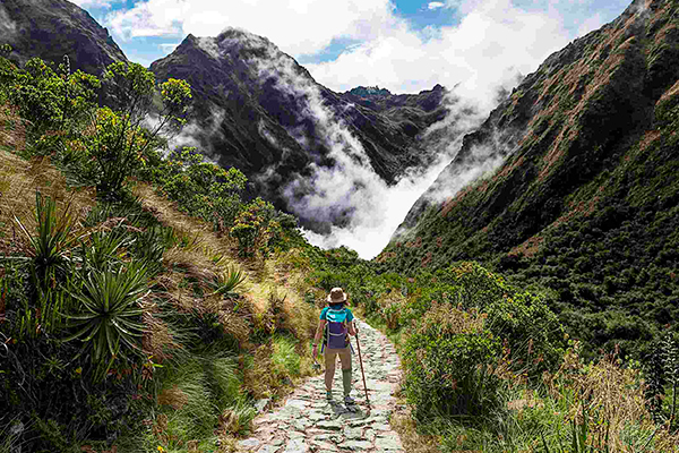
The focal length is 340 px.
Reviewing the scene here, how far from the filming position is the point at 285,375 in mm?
6562

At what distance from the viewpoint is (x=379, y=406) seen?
5.71m

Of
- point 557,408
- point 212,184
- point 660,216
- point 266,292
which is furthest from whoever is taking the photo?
point 660,216

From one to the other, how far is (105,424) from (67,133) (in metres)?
7.57

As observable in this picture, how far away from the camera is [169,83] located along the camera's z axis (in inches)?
297

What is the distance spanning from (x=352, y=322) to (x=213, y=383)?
97.5 inches

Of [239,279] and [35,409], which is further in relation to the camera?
[239,279]

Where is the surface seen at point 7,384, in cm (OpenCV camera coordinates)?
(-255, 121, 264)

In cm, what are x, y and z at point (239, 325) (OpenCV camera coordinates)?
(-179, 177, 616)

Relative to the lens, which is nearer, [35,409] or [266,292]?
[35,409]

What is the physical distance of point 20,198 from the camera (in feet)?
13.3

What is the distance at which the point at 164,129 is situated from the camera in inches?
342

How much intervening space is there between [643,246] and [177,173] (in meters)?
82.3

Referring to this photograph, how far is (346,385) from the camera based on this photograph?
5914 mm

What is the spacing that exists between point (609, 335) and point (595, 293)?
1780 centimetres

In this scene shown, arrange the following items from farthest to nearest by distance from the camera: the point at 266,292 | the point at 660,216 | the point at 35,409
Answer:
the point at 660,216
the point at 266,292
the point at 35,409

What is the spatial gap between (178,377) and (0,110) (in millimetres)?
7113

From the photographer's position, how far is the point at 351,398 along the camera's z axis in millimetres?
6039

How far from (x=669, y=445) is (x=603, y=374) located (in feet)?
2.57

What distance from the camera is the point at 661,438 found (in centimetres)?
325

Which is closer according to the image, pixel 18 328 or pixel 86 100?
pixel 18 328

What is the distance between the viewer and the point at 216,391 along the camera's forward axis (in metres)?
4.86

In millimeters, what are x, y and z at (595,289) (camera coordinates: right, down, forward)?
(48409, 11862, 65000)
